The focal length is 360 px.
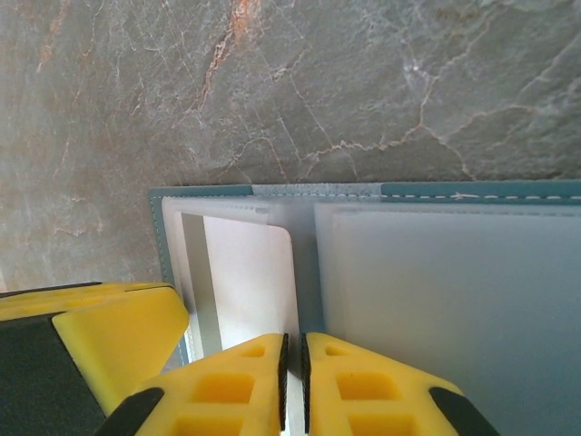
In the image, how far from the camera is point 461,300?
0.07 meters

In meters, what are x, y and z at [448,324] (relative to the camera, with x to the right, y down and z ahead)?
(0.032, 0.022, 0.072)

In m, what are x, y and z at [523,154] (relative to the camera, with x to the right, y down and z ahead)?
(0.040, -0.011, 0.062)

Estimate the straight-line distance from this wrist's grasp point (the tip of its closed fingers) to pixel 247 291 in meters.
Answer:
0.02

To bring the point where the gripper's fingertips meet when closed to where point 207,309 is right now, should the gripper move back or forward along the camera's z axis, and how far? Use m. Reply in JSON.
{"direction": "forward", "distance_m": 0.029}

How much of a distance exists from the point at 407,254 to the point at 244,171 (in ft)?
0.19

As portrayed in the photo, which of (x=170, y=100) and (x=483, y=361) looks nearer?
(x=483, y=361)

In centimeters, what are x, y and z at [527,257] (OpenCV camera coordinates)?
(4.1, 0.7, 6.2)

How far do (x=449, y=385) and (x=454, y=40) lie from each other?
0.06 m

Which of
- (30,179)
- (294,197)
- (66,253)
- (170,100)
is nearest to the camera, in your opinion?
(294,197)

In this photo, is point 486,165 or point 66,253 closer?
point 486,165

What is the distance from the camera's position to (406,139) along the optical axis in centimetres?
7.5

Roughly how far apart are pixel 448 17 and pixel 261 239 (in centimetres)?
6.5

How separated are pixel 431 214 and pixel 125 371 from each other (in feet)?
0.30

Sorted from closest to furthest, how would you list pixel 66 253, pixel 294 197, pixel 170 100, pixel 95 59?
pixel 294 197 < pixel 170 100 < pixel 95 59 < pixel 66 253

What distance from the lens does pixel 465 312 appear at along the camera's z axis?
0.07m

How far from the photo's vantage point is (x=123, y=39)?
140 millimetres

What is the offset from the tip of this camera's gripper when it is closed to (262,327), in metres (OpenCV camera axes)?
(-0.010, -0.002, 0.010)

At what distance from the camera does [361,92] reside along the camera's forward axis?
0.260ft

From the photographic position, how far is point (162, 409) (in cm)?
5.7

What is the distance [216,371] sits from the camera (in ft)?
0.23

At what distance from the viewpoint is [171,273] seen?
0.15 meters

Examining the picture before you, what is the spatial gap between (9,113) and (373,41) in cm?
31.5

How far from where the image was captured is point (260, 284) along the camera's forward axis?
0.329ft

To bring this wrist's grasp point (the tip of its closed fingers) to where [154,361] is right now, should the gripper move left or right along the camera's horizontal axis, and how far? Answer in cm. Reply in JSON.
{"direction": "left", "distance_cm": 4.3}

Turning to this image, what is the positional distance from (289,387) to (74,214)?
0.633ft
